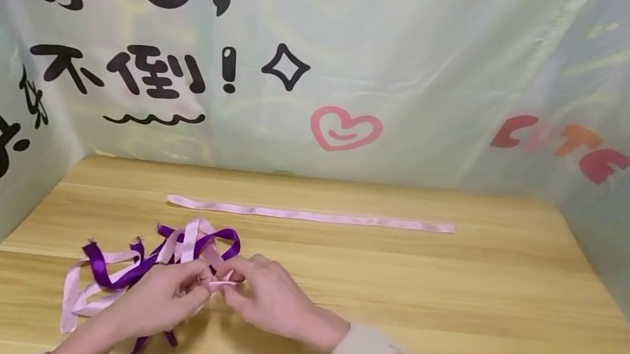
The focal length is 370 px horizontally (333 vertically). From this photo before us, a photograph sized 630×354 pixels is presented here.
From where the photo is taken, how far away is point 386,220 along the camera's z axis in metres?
0.701

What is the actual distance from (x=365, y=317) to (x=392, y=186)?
0.333m

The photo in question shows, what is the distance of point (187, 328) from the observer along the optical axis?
0.517 m

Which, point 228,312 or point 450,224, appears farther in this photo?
point 450,224

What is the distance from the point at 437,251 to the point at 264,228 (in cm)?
30.4

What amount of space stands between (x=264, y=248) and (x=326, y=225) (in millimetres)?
123

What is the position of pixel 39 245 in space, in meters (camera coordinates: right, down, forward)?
(-0.446, 0.124, 0.598)

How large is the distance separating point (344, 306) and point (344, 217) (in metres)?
0.197

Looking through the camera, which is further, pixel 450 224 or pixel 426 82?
pixel 450 224

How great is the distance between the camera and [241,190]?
0.729 meters

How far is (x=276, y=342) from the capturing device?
0.517 m

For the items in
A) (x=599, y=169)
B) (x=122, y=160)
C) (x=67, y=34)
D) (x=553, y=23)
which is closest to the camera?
(x=553, y=23)

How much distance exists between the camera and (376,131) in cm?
63.8

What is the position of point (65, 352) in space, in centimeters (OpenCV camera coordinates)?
(-24.1, 18.8, 36.0)

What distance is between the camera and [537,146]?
67.6 centimetres

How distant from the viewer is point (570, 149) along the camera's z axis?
2.190ft

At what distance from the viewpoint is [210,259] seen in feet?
1.953

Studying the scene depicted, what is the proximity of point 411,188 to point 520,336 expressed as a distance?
0.348 m

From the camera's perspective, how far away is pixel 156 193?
0.695 meters

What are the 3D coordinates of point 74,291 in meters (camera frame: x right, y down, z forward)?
(-0.350, 0.186, 0.540)

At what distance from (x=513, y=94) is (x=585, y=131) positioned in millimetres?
162

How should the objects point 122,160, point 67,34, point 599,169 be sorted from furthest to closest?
point 122,160, point 599,169, point 67,34
